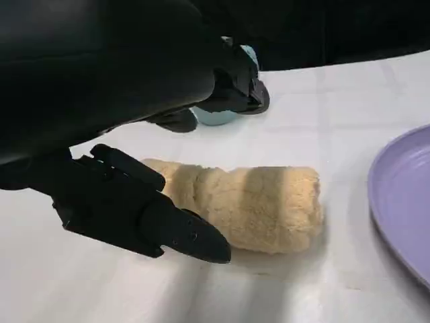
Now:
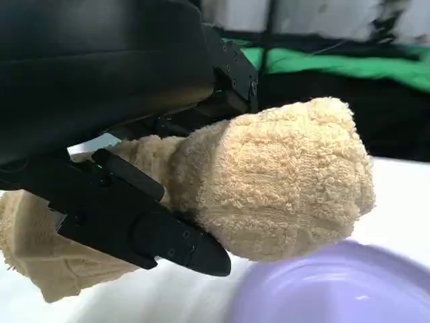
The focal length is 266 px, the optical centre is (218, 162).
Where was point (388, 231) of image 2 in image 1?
out of view
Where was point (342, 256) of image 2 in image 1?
out of view
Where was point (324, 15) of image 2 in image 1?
out of view
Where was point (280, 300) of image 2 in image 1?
[412, 183]
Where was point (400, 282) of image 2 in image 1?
out of view
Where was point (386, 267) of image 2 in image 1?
out of view
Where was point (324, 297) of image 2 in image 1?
out of view
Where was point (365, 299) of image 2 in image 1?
out of view
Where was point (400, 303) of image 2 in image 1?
out of view
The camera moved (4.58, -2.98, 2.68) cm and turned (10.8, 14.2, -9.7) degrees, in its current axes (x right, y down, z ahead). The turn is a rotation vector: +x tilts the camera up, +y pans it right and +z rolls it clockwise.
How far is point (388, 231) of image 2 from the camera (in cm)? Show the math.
Same point in image 1: out of view, so can't triangulate
Depth ≈ 30.3 cm
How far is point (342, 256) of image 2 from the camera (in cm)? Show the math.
Same point in image 1: out of view, so can't triangulate
Depth ≈ 24.6 cm
